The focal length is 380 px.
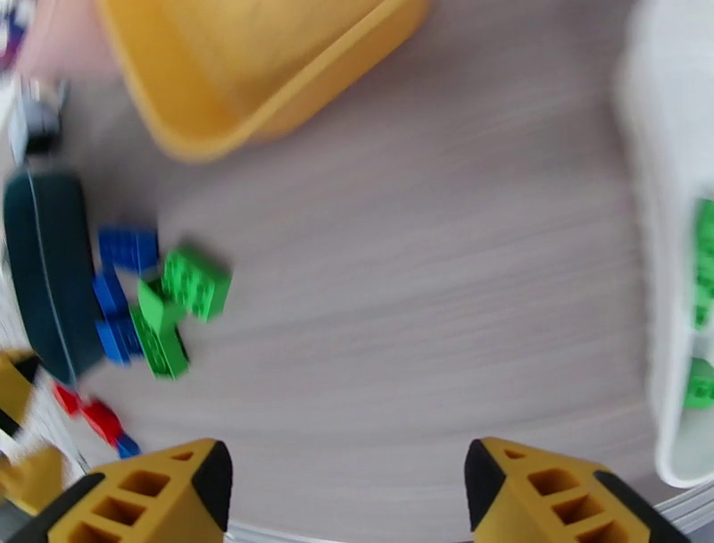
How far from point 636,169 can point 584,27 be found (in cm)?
7.8

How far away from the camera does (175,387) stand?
309 millimetres

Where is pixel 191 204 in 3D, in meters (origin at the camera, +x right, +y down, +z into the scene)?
(-0.113, -0.049, 0.240)

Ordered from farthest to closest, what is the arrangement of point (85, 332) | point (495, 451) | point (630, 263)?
point (85, 332) > point (630, 263) > point (495, 451)

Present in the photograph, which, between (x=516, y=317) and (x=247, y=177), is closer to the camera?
(x=516, y=317)

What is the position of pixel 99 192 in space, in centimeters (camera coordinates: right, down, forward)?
(-23.7, -7.8, 28.0)

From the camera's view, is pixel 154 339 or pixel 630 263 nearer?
pixel 630 263

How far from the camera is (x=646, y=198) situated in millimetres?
142

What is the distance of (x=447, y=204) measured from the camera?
18.2 centimetres

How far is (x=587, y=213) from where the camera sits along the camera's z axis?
15.7 centimetres

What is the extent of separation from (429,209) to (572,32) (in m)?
0.128

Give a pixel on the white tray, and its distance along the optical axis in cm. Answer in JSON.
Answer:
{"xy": [660, 222], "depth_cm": 14.1}

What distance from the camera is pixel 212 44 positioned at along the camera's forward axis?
7.67 inches

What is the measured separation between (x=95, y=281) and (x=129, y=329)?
0.065 metres

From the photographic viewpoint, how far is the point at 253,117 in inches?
5.33

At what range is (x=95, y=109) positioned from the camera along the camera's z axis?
257 mm

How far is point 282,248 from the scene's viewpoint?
22.3 cm

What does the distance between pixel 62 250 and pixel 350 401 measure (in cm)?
29.2
